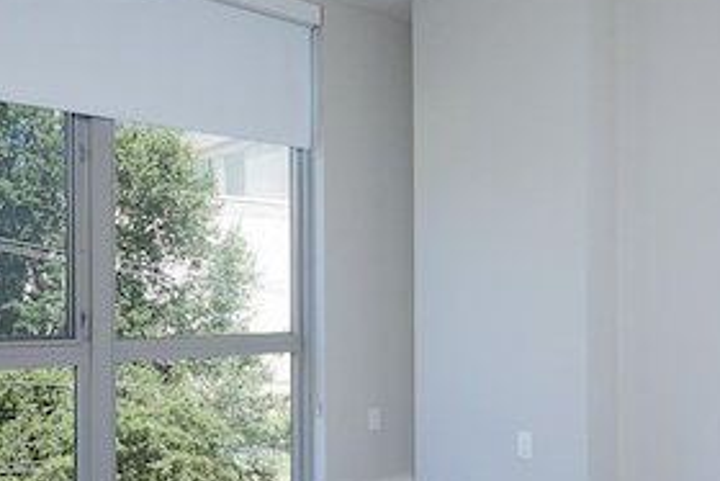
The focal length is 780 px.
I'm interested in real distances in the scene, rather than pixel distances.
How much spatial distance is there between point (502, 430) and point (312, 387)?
41.9 inches

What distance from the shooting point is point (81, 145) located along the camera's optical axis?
3.43 metres

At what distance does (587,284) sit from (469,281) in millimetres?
685

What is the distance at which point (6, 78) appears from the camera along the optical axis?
318cm

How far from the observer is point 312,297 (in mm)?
4130

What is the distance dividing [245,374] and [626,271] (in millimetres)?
1900

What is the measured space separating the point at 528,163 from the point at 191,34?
1.65 metres

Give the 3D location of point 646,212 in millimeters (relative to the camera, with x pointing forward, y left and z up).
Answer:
(3296, -1234, 116)

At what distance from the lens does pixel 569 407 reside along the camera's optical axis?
3.26 metres

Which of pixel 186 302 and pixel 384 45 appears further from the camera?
pixel 384 45

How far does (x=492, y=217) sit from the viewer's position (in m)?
3.66

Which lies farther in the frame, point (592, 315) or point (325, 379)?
point (325, 379)

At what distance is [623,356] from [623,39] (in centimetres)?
138

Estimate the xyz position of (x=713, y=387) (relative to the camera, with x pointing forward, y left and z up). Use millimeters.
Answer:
(3018, -1425, -591)

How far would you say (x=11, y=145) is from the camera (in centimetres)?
328

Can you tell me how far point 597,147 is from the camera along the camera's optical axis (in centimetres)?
332

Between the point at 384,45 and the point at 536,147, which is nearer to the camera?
the point at 536,147

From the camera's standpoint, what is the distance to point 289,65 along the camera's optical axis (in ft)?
13.4

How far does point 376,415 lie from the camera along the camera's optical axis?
13.9 feet

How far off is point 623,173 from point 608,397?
0.98 metres

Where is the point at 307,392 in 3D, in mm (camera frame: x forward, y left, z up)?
(4101, 271, -809)
